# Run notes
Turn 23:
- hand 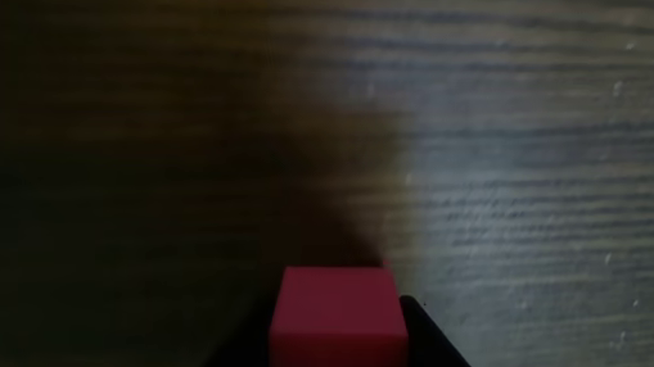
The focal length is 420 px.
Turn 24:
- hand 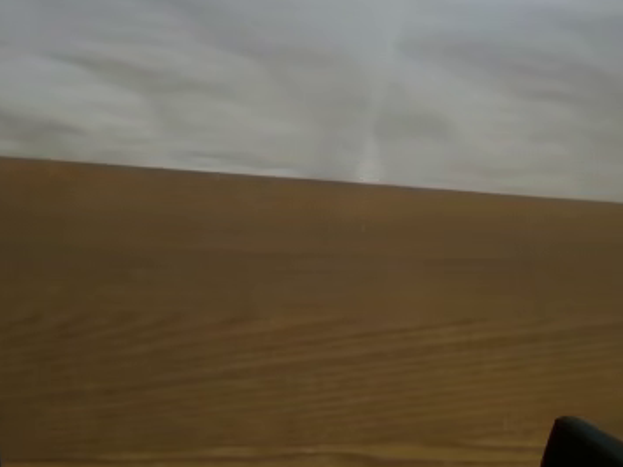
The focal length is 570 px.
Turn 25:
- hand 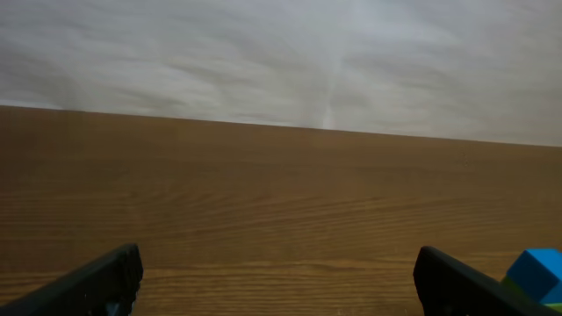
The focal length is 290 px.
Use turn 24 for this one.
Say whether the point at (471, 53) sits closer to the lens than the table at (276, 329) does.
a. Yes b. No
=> b.
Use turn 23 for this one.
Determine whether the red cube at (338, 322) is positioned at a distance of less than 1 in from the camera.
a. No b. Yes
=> a.
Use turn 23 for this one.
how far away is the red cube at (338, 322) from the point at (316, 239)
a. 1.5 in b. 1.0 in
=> b.
